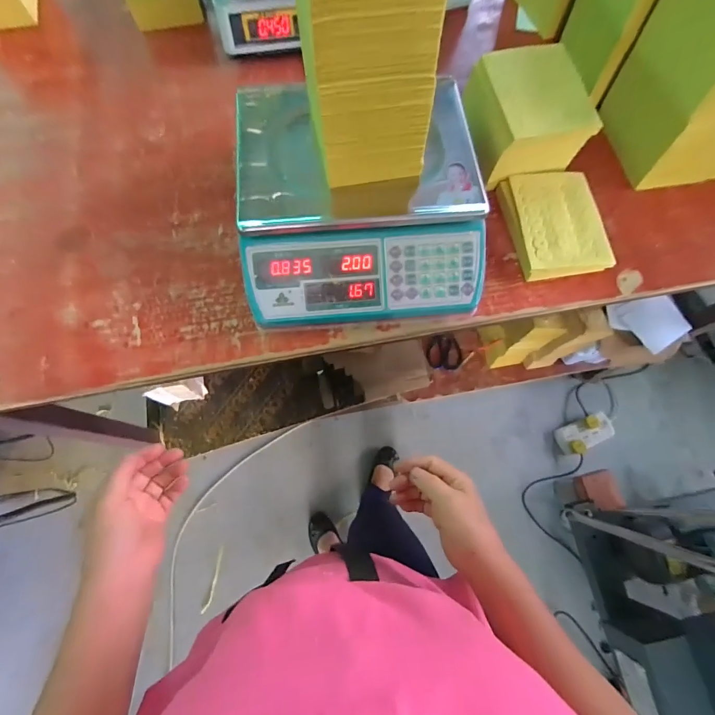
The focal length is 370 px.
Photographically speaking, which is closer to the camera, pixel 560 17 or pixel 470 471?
pixel 560 17

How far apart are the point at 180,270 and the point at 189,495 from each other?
0.94 m

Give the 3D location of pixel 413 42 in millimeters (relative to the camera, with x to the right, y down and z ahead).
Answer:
(49, -280, 325)

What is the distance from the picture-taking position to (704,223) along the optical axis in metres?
0.53

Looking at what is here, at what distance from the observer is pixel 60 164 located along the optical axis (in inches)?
22.33

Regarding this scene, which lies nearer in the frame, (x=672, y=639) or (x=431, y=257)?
(x=431, y=257)

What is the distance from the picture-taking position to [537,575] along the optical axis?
1.17m

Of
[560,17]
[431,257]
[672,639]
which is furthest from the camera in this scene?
[672,639]

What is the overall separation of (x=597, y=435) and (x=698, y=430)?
42.3cm

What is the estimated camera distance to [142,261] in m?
0.51

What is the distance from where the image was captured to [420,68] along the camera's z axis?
13.48 inches

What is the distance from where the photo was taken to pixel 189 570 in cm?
113.6

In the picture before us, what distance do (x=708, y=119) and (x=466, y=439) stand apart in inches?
39.80

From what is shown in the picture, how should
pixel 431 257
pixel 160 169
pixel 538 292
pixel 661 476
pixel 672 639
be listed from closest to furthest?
pixel 431 257 < pixel 538 292 < pixel 160 169 < pixel 672 639 < pixel 661 476

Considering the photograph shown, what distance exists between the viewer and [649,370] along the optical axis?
1.32 metres

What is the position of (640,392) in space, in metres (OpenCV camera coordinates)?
(1.036, 0.127, 1.338)

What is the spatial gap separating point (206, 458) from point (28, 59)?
3.439ft

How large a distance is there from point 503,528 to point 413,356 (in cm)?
74.0

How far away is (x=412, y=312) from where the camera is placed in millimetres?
471

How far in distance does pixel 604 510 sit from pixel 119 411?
1586 millimetres

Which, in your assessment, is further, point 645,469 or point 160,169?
point 645,469

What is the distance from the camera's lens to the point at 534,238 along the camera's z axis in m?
0.50

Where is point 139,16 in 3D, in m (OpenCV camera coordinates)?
(-0.375, -0.589, 0.631)
